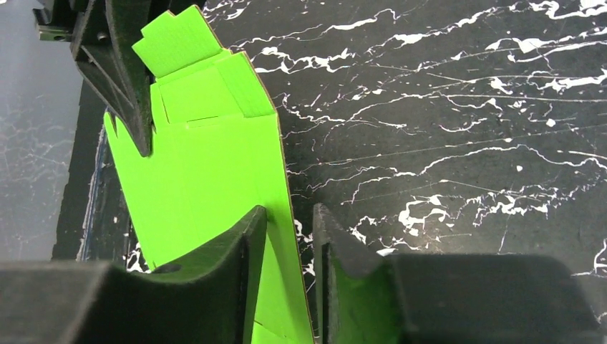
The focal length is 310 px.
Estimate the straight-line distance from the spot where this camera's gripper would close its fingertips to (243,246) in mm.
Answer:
55

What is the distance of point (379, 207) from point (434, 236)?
0.053 m

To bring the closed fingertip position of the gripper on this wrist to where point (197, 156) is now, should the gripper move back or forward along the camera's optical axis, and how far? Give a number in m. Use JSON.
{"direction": "forward", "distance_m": 0.029}

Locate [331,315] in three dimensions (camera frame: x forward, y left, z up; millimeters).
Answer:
(64, -6, -29)

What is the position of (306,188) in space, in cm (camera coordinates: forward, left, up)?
(31.7, -0.2, -1.3)

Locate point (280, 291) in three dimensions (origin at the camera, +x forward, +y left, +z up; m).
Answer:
(0.159, 0.012, -0.060)

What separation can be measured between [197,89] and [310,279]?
0.666ft

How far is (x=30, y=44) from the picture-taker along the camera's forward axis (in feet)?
1.827

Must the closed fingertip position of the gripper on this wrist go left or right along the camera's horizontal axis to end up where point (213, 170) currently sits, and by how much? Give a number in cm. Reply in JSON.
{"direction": "left", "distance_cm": 4.2}

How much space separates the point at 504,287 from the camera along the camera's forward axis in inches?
1.23

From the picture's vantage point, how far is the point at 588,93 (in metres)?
0.262

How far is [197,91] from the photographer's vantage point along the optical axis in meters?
0.161

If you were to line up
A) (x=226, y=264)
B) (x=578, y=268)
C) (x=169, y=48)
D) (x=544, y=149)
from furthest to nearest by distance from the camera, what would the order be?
(x=544, y=149)
(x=578, y=268)
(x=169, y=48)
(x=226, y=264)

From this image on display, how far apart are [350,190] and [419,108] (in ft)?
0.345

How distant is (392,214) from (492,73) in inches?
6.46

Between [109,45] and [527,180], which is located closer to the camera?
[109,45]

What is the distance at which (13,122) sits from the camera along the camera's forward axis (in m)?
0.506

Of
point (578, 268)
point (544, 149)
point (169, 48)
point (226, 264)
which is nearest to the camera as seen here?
point (226, 264)

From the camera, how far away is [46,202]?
42.8 centimetres

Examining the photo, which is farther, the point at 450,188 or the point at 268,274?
the point at 450,188

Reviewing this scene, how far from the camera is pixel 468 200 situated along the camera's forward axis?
26.8 centimetres

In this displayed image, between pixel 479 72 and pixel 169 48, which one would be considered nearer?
pixel 169 48

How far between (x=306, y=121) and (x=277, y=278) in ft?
0.695

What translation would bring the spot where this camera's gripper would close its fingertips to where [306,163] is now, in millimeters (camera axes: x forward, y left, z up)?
(175, -11, 30)

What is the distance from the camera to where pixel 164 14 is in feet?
0.468

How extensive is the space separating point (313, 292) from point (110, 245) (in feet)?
0.853

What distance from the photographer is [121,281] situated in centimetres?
3.5
